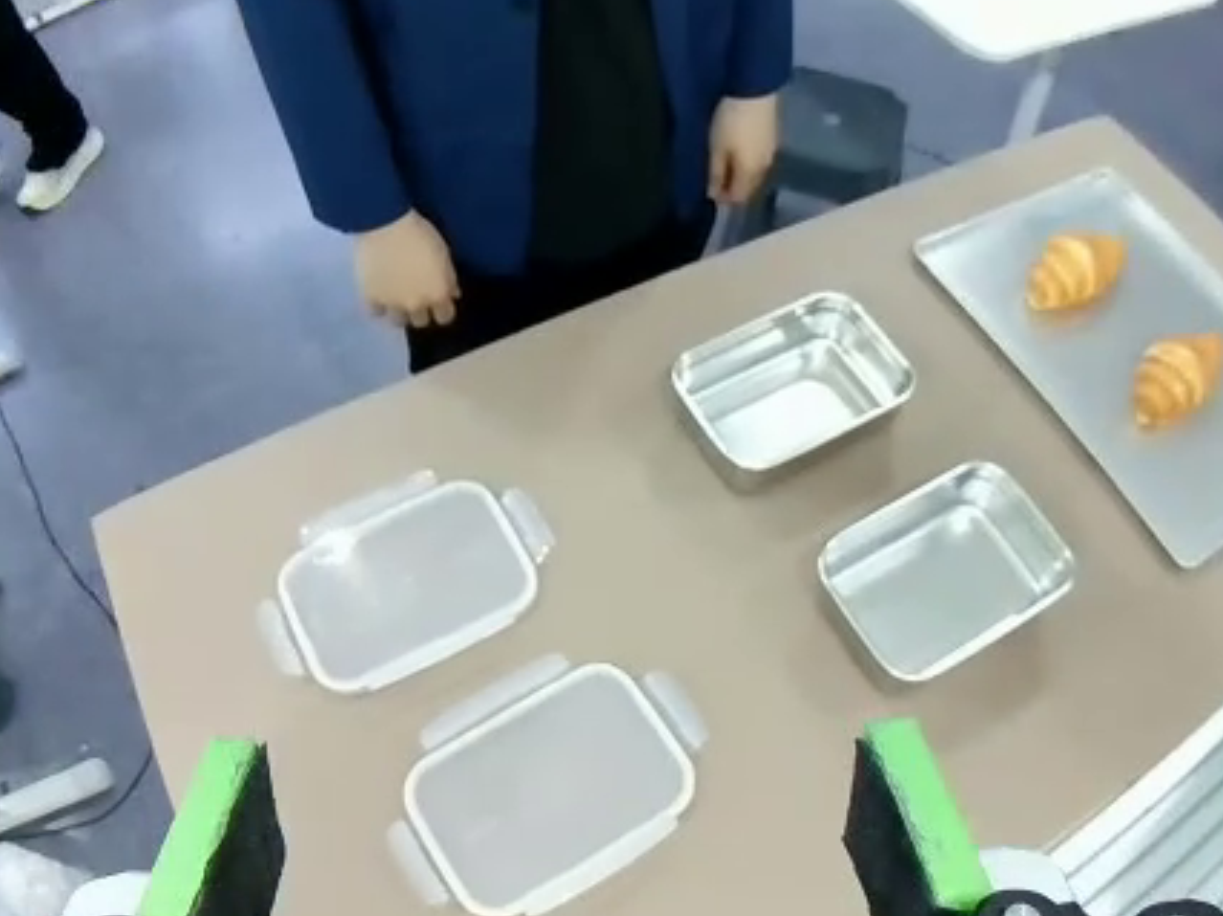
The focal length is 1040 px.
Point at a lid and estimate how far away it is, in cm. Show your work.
Pixel: (569, 782)
Edge pixels: (430, 863), (668, 725)
Size in the image = √((668 − 430)² + (863 − 725)²) = 275 px
Actual size ≈ 19.6 cm
Distance from the camera = focal length × actual size ÷ size in the image = 1040 × 19.6 ÷ 275 = 74.1 cm
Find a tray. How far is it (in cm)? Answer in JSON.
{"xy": [1212, 475], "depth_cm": 82.5}
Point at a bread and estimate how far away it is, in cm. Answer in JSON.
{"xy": [1181, 368], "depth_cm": 83.2}
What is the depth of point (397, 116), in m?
0.804
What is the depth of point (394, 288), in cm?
84.7
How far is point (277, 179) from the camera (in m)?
2.343
